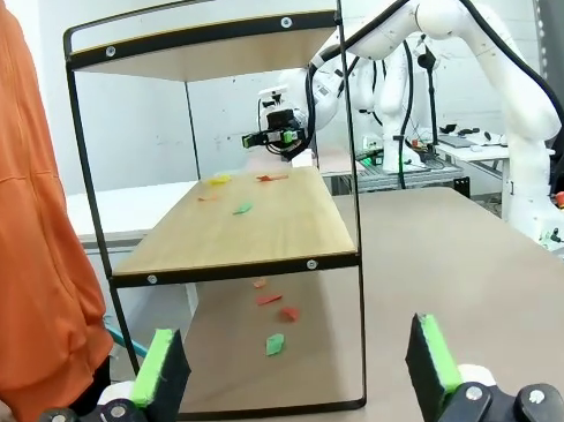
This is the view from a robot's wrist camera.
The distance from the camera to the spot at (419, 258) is 67 centimeters.
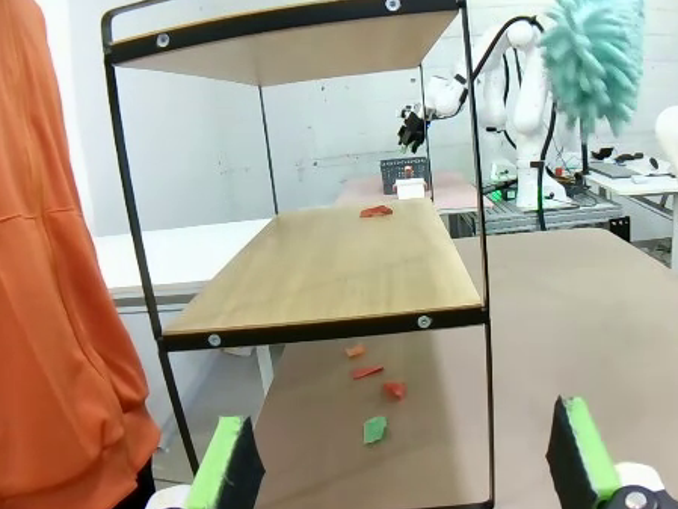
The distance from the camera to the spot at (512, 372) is 55 centimeters.
